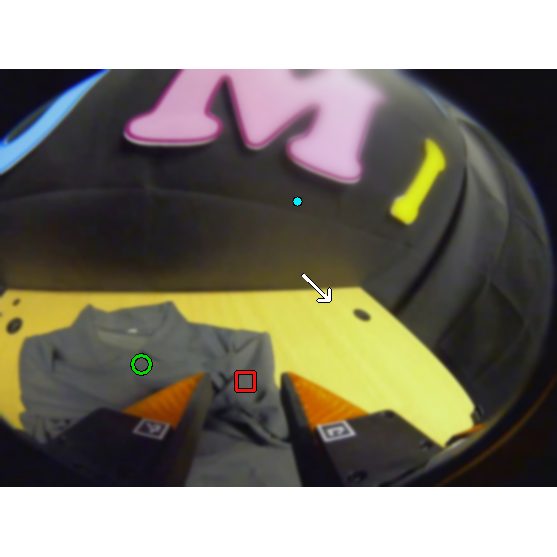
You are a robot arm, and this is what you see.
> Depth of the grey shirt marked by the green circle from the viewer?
About 20.7 centimeters.
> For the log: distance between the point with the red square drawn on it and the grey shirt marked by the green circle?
I'd say 14.9 centimeters.
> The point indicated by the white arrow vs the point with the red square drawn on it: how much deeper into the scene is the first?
It's 29.2 centimeters farther away.
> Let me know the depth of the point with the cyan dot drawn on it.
It's roughly 29.6 centimeters from the lens.
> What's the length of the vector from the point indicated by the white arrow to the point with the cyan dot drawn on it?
Just about 33.0 centimeters.
